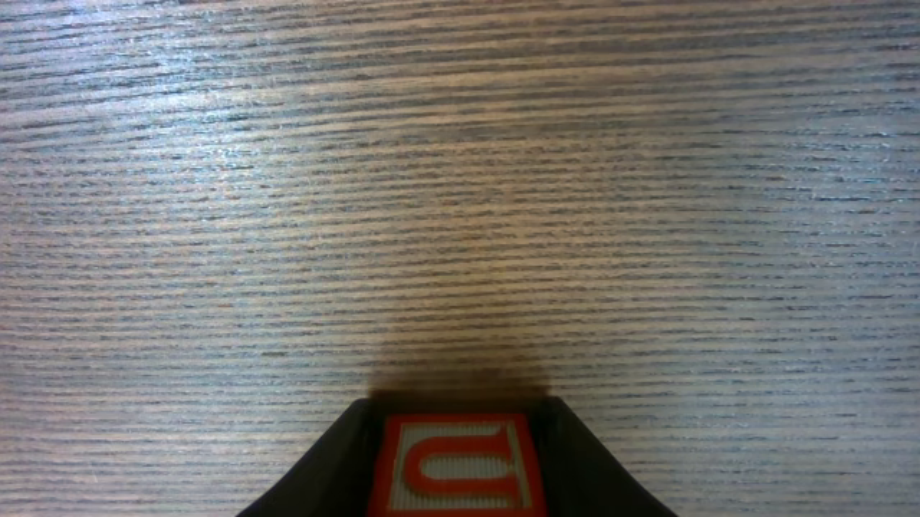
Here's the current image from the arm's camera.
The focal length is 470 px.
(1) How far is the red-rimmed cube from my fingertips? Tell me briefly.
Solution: 1.4 cm in a straight line.
